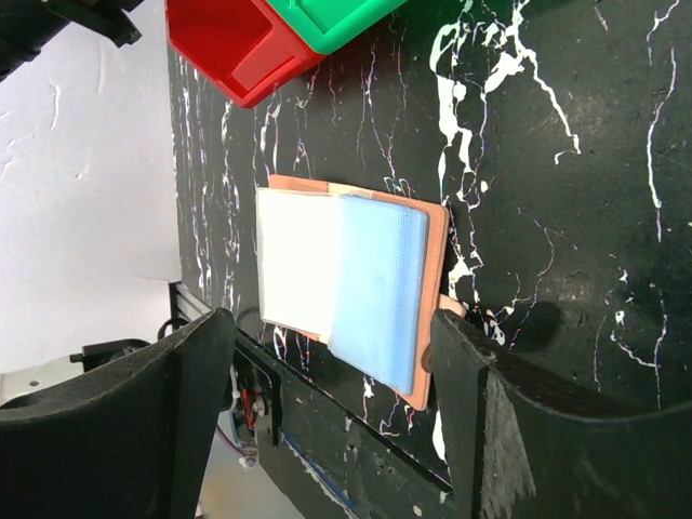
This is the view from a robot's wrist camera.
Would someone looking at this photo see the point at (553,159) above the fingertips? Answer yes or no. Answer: yes
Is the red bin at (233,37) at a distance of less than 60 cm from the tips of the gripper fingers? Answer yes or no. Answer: yes
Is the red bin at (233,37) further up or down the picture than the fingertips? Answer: up
